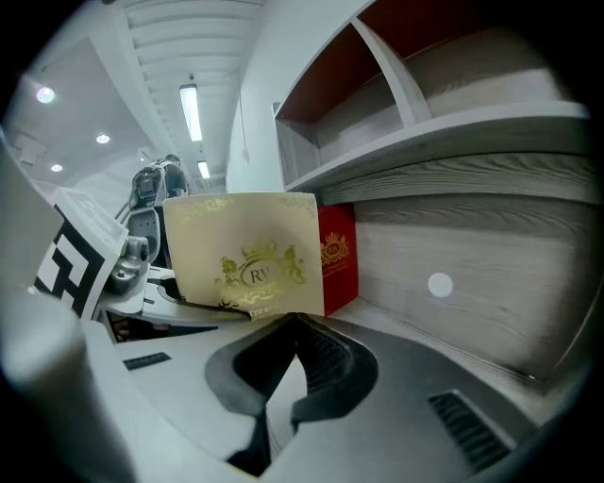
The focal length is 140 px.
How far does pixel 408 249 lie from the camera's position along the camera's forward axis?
256mm

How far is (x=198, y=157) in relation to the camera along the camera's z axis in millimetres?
2473

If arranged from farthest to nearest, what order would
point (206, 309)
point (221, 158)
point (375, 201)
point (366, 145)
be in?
point (221, 158)
point (375, 201)
point (366, 145)
point (206, 309)

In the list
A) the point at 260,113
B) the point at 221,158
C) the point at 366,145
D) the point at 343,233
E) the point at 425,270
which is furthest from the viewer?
the point at 221,158

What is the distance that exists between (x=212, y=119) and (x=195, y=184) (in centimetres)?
236.9

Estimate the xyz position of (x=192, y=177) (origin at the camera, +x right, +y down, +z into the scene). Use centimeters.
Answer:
(-300.7, -172.3, 313.2)

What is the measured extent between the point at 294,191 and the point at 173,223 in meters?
0.31

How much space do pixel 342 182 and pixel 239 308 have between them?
336mm

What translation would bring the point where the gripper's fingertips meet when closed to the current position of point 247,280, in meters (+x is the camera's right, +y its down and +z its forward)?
(-0.044, -0.016, 0.020)

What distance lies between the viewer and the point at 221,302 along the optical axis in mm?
115

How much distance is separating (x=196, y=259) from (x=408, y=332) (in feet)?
1.30

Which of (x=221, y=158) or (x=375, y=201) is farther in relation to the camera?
(x=221, y=158)

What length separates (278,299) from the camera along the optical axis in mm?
143

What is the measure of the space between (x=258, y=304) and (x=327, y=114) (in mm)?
471

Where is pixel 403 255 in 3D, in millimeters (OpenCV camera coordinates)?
(216, 31, 267)

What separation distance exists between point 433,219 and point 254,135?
3.884 ft

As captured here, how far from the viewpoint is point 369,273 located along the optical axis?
1.178 ft

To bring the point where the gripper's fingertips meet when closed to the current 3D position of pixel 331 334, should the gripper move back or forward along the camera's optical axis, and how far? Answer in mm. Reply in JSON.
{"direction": "back", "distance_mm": 34}

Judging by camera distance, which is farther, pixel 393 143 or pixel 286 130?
pixel 286 130

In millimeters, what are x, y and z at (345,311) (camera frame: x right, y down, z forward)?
(119, 194, 358)

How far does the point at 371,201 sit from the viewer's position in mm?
304

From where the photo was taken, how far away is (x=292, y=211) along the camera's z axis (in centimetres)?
15.0

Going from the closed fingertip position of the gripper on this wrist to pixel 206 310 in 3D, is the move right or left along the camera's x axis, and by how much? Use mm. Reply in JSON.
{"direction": "left", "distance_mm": 74}

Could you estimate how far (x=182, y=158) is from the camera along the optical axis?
2.29 meters

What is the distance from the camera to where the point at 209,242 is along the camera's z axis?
110mm

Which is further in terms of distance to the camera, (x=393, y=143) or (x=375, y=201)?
(x=375, y=201)

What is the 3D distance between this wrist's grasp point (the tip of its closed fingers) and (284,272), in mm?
47
